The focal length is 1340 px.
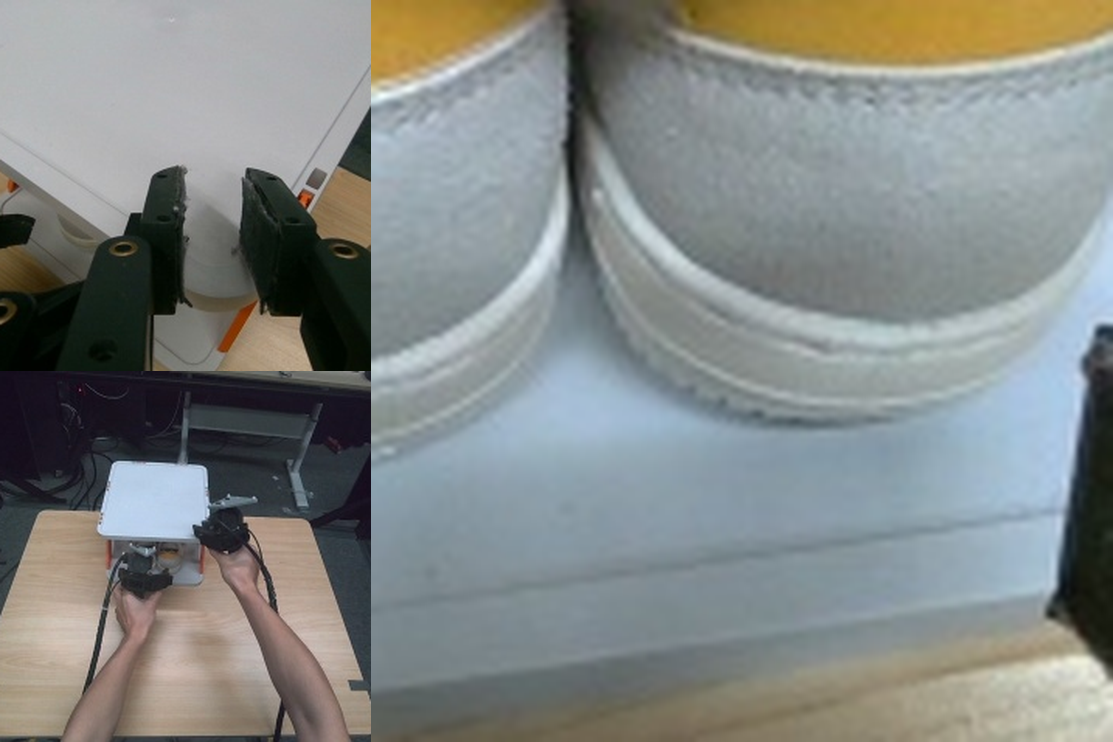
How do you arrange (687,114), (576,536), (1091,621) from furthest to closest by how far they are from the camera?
(576,536) → (687,114) → (1091,621)

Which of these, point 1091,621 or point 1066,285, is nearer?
point 1091,621

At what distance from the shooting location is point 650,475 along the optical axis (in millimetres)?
157

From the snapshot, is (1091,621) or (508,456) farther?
(508,456)

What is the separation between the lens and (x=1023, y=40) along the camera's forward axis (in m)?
0.122

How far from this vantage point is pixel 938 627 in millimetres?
160

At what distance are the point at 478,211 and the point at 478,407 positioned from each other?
0.031 meters

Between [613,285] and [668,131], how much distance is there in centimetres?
2.6

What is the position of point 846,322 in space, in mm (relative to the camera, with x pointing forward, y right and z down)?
(141, 10, -5)

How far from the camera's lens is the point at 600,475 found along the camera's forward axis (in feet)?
0.510

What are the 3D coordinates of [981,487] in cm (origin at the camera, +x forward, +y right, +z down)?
(16.5, 2.7, 1.4)

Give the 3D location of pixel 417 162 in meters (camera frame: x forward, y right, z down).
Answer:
(0.117, -0.029, -0.019)

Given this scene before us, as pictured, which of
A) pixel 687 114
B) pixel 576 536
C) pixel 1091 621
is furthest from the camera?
pixel 576 536

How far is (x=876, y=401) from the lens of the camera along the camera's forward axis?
5.96 inches

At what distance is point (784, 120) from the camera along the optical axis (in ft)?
0.409

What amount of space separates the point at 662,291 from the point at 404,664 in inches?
1.91

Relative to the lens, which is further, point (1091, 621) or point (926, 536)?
point (926, 536)

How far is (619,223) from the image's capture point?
146 millimetres

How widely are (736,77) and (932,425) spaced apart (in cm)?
6.0

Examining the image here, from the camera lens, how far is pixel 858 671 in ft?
0.526

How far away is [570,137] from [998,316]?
5.1cm

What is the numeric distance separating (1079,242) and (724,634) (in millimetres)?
57

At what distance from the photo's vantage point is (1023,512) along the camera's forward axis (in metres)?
0.164
